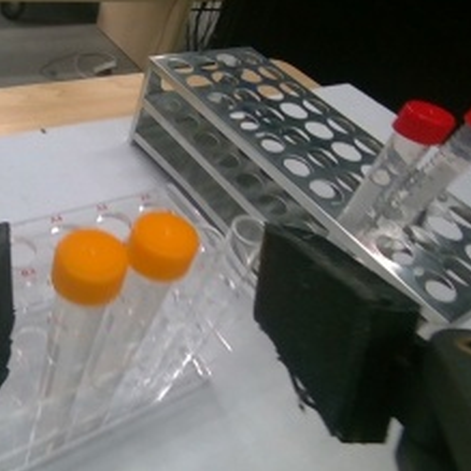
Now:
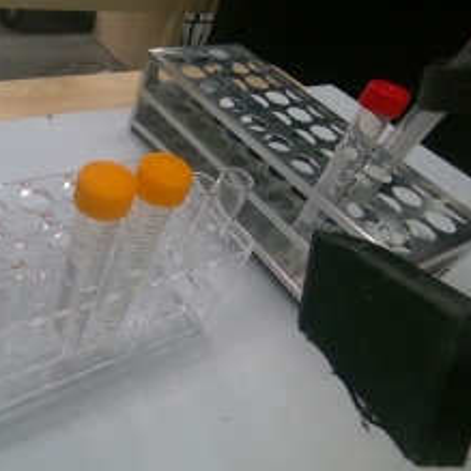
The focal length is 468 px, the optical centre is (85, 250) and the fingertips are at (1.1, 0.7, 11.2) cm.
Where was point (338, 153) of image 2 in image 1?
[369, 179]
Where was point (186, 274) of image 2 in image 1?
[193, 323]
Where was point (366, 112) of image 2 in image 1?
[403, 137]
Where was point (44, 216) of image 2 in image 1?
[25, 273]
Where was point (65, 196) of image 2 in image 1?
[51, 247]
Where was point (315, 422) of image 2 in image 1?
out of view
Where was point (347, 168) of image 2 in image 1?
[379, 197]
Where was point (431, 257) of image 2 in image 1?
out of view
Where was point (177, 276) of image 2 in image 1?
[183, 325]
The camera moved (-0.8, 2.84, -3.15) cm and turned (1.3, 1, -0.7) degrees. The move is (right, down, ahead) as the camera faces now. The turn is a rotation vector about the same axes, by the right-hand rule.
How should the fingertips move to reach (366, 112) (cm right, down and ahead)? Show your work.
Match in image 1: (403, 137)
Lens distortion: small
With the camera's turn undone = (403, 137) rotated by (-1.3, -1, 0.7) degrees = (391, 153)
Parallax in y = 153 − 112 = 41 px
Pixels from centre = 153 − 250 = -97 px
Depth = (focal length × move down − pixels from centre × move ahead) / parallax = (468 × 2.84 − (-97) × (-3.15)) / 41 = (1329.12 − 305.55) / 41 = 1023.57 / 41 = 25.0 cm
Right of the camera ≈ 15.2 cm
Down from the camera ≈ -7.4 cm
From the fingertips = (right, down, depth) − fingertips = (15.2, -7.4, 25.0) − (1.1, 0.7, 11.2) = (14.1, -8.1, 13.8) cm
Between the fingers? no
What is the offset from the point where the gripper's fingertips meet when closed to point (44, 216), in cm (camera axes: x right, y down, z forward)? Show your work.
Match in image 1: (25, 273)
Lens distortion: small
With the camera's turn undone = (25, 273) rotated by (-1.3, -1, 0.7) degrees = (16, 283)
Parallax in y = 283 − 216 = 67 px
Pixels from centre = 283 − 250 = 33 px
Depth = (focal length × move down − pixels from centre × move ahead) / parallax = (468 × 2.84 − 33 × (-3.15)) / 67 = (1329.12 − (-103.95)) / 67 = 1433.07 / 67 = 21.4 cm
Right of the camera = (x − centre x) × depth / focal length = (44 − 85) × 21.4 / 468 = -1.9 cm
Down from the camera = (y − centre y) × depth / focal length = (216 − 250) × 21.4 / 468 = -1.6 cm
From the fingertips = (right, down, depth) − fingertips = (-1.9, -1.6, 21.4) − (1.1, 0.7, 11.2) = (-3.0, -2.3, 10.2) cm
Between the fingers? no
